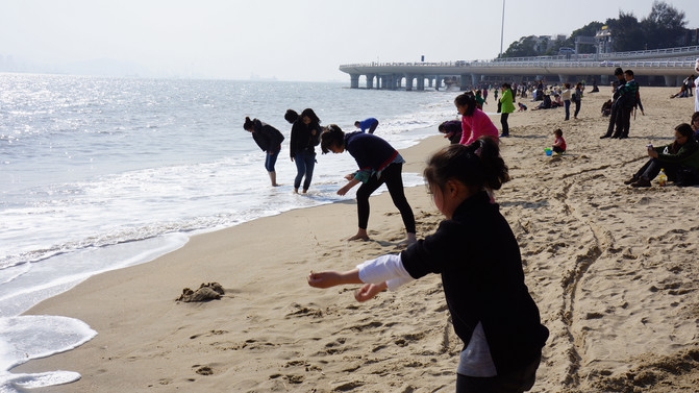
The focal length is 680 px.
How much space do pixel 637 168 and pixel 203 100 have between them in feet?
223

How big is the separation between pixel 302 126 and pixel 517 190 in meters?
3.91

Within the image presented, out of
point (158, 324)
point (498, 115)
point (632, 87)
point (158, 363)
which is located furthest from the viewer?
point (498, 115)

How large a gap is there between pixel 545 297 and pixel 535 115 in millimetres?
27167

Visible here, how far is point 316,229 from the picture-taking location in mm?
8797

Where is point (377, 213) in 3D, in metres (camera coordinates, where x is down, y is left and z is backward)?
(0.23, -0.40, -9.52)

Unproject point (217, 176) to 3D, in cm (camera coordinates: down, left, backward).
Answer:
(-44, 293, -1501)

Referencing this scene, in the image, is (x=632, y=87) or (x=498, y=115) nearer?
(x=632, y=87)

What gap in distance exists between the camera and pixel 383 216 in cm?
922

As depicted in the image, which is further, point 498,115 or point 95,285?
point 498,115

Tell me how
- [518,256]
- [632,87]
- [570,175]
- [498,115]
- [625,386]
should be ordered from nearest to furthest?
[518,256] → [625,386] → [570,175] → [632,87] → [498,115]

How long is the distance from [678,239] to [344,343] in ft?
10.7

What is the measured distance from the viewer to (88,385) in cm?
434

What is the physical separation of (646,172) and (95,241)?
712 cm

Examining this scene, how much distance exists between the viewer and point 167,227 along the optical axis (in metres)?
9.33

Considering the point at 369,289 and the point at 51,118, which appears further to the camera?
the point at 51,118

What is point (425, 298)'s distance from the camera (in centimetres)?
529

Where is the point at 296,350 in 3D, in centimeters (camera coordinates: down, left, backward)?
(104, 36, -457)

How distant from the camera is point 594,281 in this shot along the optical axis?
516 centimetres

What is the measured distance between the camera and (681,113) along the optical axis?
77.9 ft

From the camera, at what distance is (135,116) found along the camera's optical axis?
44.0 meters

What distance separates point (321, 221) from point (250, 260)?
7.22ft

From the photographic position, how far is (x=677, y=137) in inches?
348
